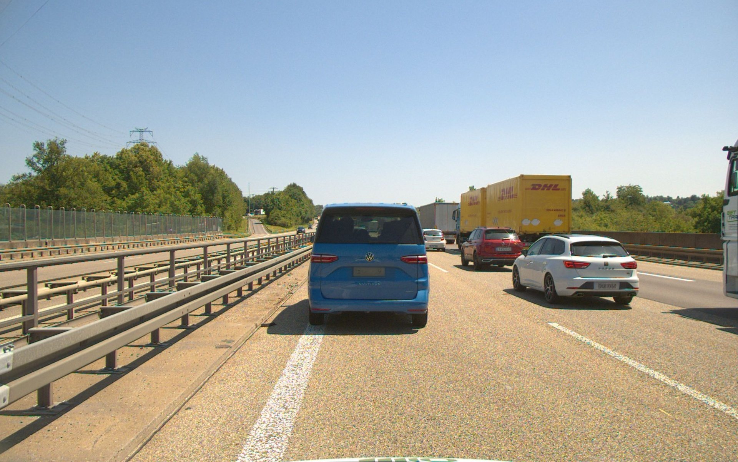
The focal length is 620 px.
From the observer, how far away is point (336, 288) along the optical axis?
9169 millimetres

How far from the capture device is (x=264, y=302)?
11813 millimetres

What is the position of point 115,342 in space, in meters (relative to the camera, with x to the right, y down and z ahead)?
(-2.18, 0.92, 5.22)

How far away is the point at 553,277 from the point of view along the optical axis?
13.4m

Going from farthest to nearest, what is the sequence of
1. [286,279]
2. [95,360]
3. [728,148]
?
[286,279], [728,148], [95,360]

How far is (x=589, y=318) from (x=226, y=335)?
6.28 metres

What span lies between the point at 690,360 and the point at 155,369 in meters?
6.06

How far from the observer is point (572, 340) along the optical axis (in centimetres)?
871

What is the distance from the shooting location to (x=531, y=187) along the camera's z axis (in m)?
29.9

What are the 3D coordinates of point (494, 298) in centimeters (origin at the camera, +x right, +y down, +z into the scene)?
(264, 149, 1368)

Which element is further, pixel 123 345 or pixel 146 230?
pixel 146 230

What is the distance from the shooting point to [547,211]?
2998 centimetres

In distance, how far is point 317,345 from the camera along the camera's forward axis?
8090 millimetres

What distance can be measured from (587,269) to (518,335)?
13.4 ft

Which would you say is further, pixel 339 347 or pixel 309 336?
pixel 309 336

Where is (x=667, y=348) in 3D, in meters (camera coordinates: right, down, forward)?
(3.84, 1.52, 8.16)

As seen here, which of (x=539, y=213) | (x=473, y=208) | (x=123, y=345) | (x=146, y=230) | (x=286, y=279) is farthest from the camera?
(x=146, y=230)

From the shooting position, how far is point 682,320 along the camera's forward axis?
34.9 feet

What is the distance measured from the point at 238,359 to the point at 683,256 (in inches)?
1194

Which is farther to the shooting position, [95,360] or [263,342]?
[263,342]

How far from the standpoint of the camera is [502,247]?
77.4ft

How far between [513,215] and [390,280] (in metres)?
23.0

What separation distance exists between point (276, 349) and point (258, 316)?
8.20 feet
